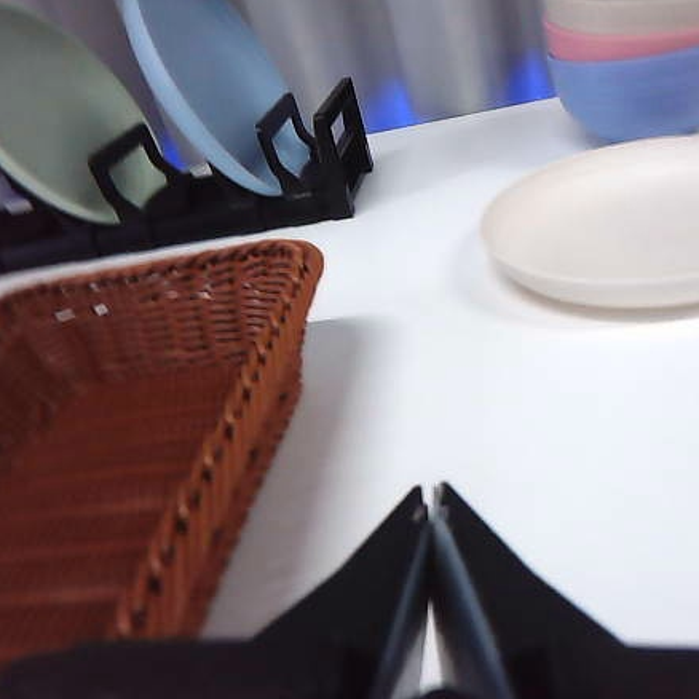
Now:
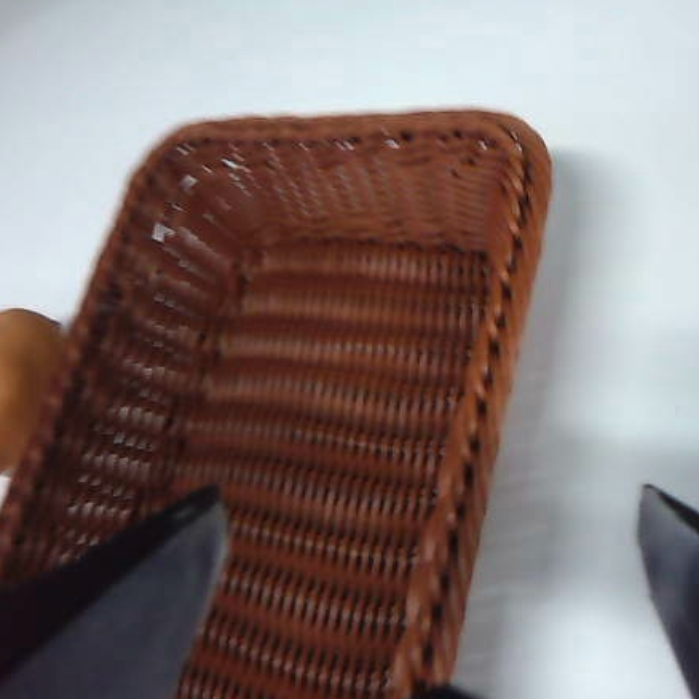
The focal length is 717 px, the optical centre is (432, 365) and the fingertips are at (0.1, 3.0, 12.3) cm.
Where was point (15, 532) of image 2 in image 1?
out of view
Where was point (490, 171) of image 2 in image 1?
[277, 278]
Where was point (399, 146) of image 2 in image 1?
[208, 270]
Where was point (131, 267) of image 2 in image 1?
out of view
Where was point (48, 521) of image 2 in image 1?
out of view
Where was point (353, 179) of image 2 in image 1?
[167, 309]
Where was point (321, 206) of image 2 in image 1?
[135, 342]
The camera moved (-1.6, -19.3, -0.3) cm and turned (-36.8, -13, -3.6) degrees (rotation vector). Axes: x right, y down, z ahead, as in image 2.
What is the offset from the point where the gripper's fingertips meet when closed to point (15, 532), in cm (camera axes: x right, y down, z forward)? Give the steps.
Same point in image 1: out of view, so can't triangulate
Depth by eye ≈ 28.3 cm
Right of the camera ≈ -16.3 cm
Down from the camera ≈ 6.6 cm
Offset = (right, down, depth) - fingertips = (-16.3, 6.6, 28.3) - (0.1, 3.0, 12.3) = (-16.4, 3.6, 16.0) cm
Would closing now pinch that exact spot? no
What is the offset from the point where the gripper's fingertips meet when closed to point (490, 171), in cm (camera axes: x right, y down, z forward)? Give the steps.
Same point in image 1: (277, 278)
Lens distortion: small
With the camera's turn undone = (277, 278) rotated by (36.8, 13, 3.6) degrees = (448, -319)
Shift in y = -319 - 171 = -490 px
Pixels from centre = -319 - 365 = -684 px
Depth = (focal length * move down - pixels from centre * move ahead) / shift = (717 * (-19.3) - (-684) * (-0.3)) / (-490) = (-13838.1 - 205.2) / (-490) = -14043.3 / (-490) = 28.7 cm
Right of the camera = (x - centre x) * depth / focal length = (490 - 432) * 28.7 / 717 = 2.3 cm
Down from the camera = (y - centre y) * depth / focal length = (171 - 365) * 28.7 / 717 = -7.8 cm
Offset = (right, down, depth) - fingertips = (2.3, -7.8, 28.7) - (0.1, 3.0, 12.3) = (2.2, -10.8, 16.4) cm
Would closing now pinch that exact spot? no
